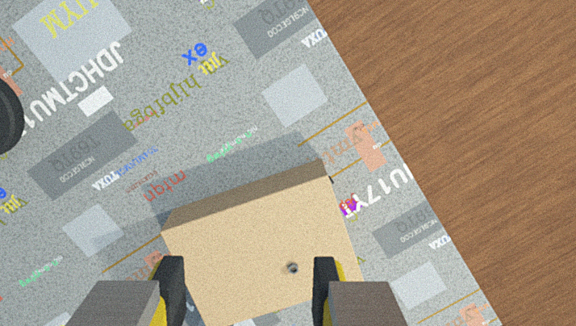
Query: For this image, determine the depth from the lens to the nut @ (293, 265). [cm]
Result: 41.4 cm
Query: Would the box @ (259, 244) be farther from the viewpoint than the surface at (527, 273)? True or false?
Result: False
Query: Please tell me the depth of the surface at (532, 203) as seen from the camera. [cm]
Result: 142.4 cm
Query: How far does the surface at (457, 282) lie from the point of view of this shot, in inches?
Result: 19.5 in
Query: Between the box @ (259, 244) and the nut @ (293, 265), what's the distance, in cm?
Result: 3.9 cm
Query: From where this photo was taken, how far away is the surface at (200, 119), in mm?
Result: 433 mm
